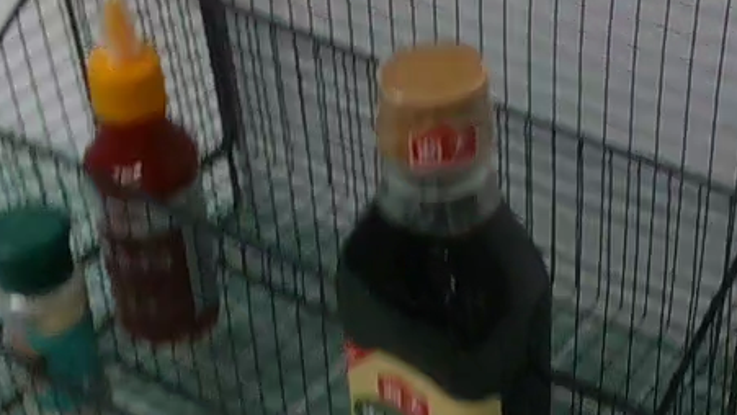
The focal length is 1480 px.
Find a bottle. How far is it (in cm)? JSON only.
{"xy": [440, 273], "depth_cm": 45.9}
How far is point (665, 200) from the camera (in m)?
0.714
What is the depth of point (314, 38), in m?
0.746
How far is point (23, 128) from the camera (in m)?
0.930
